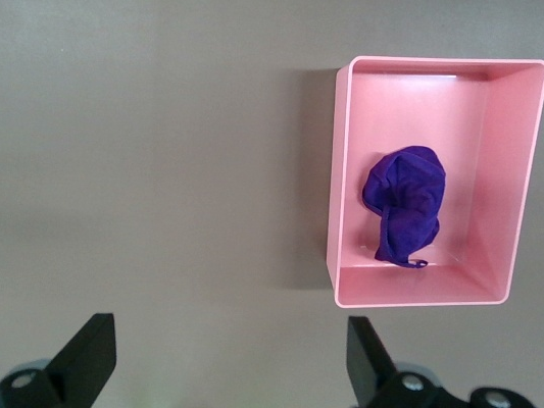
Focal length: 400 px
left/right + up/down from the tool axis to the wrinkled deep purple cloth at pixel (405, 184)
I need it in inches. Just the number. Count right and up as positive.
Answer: +8.4, +0.4
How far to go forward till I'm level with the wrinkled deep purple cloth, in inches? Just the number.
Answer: 15.1
